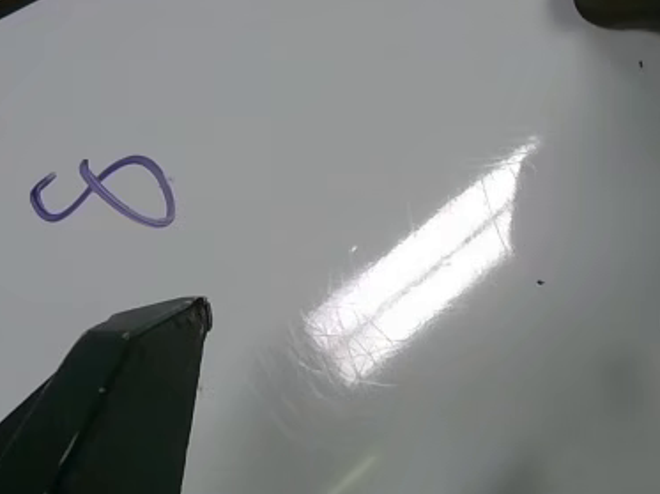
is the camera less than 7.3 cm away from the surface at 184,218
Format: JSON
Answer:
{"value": false}
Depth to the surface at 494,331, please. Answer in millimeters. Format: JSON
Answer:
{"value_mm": 153}
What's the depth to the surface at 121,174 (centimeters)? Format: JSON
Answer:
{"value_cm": 16.4}
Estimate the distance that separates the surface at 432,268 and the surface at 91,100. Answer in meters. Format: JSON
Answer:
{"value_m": 0.090}
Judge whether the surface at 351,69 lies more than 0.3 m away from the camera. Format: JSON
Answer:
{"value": false}
